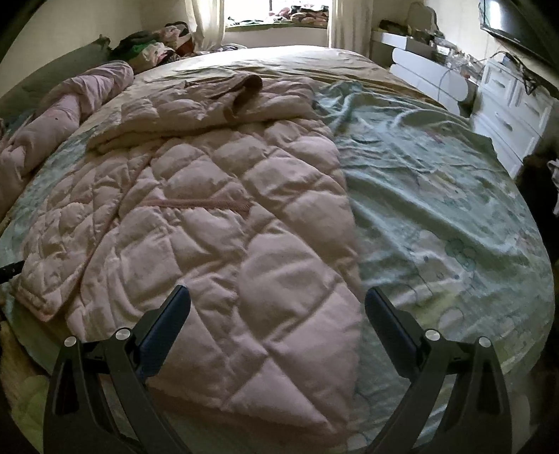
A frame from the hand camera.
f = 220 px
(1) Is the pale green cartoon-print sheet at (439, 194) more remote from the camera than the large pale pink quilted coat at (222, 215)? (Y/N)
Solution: Y.
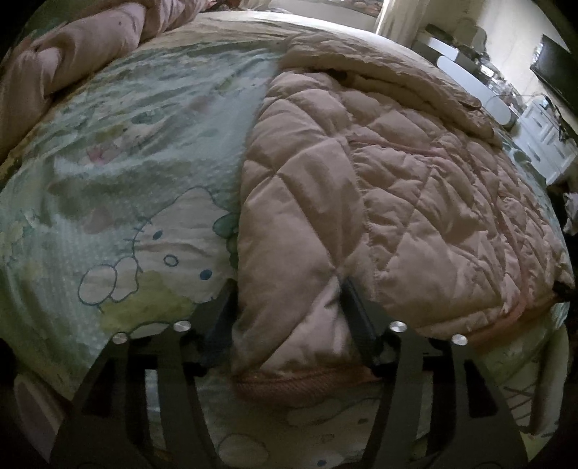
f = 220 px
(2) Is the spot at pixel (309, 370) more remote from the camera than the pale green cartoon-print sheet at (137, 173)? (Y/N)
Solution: N.
